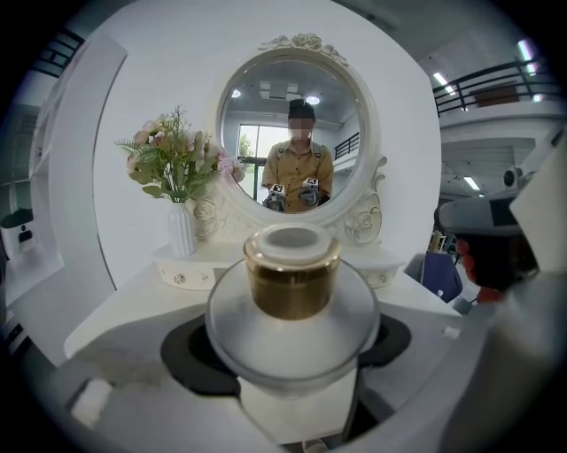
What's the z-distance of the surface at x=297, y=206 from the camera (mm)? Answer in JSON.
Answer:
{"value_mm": 407}
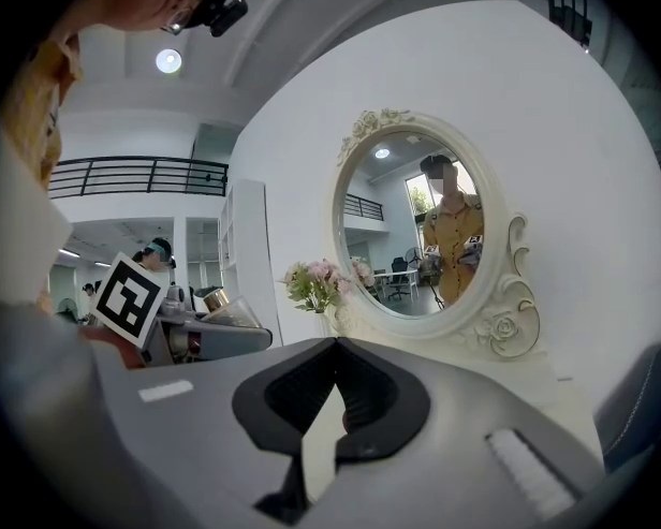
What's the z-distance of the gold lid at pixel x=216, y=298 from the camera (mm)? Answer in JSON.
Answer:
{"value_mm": 174}
